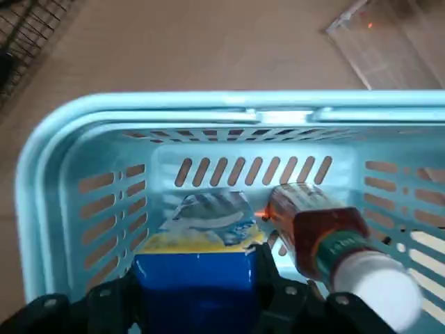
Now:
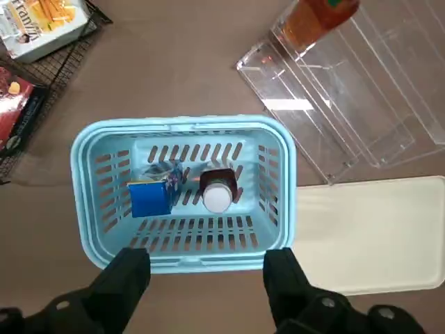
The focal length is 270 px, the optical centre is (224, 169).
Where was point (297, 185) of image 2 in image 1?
hidden
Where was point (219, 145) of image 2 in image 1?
[294, 159]
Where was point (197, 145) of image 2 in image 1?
[259, 159]
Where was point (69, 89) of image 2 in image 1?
[48, 60]
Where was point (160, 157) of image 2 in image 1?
[196, 178]
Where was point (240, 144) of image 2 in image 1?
[328, 159]
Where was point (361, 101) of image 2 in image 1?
out of view
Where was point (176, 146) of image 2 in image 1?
[224, 160]
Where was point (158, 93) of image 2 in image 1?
[197, 71]
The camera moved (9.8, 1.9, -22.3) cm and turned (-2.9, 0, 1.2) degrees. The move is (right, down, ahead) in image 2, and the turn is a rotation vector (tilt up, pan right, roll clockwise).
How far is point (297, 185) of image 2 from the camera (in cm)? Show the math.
In image 1: hidden, so can't triangulate
Estimated depth ≈ 57.6 cm
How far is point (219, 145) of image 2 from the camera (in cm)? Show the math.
In image 1: (294, 159)
Lens distortion: small
With the camera's turn undone = (294, 159) rotated by (2.9, 0, -1.2) degrees = (294, 144)
Disparity in x = 294 − 219 = 75 px
Pixels from centre = 294 − 224 = 70 px
Depth = (focal length × move right − pixels from centre × move ahead) ÷ disparity = (270 × 9.8 − 70 × (-22.3)) ÷ 75 = (2646 − (-1561)) ÷ 75 = 4207 ÷ 75 = 56.1 cm
